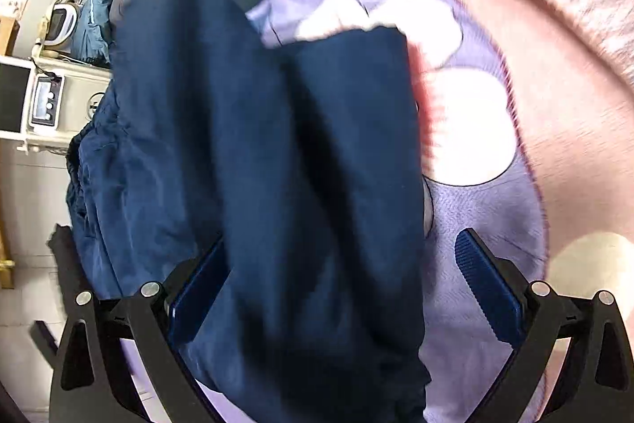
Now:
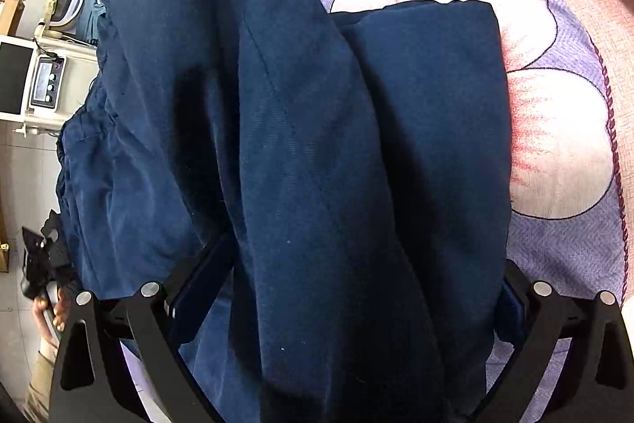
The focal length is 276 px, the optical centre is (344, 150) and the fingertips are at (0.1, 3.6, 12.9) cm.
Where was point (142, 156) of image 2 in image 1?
[151, 158]
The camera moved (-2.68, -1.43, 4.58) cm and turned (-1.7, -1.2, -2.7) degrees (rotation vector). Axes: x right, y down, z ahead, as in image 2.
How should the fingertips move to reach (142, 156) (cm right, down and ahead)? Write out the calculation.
In image 1: (151, 158)
Lens distortion: too large to triangulate
Estimated depth ~ 17.9 cm
Right of the camera ~ -16.4 cm
Down from the camera ~ 0.5 cm
From the fingertips = (right, down, depth) - fingertips = (-16.4, 0.5, 17.9) - (0.1, 3.6, 12.9) = (-16.5, -3.1, 5.0) cm
Between the fingers? no
